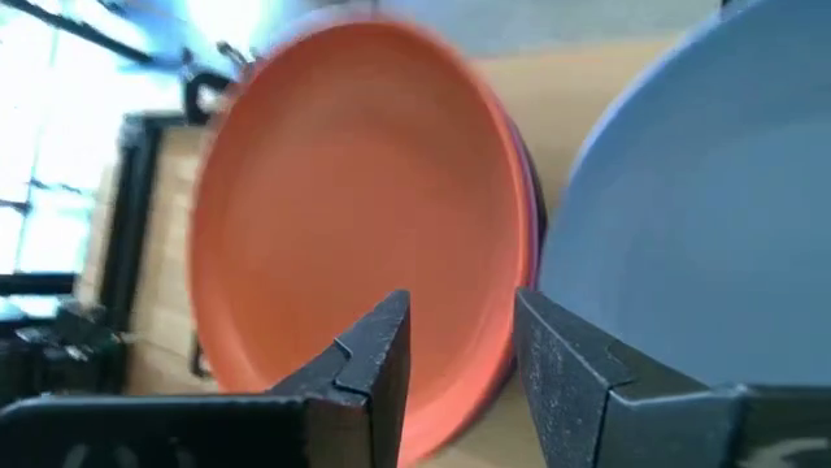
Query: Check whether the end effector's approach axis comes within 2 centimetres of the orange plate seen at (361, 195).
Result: Nope.
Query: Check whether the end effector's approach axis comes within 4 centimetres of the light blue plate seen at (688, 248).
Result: Nope.
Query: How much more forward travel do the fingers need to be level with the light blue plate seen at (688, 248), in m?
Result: 0.037
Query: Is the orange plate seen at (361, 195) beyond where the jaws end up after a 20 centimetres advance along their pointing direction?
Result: Nope.
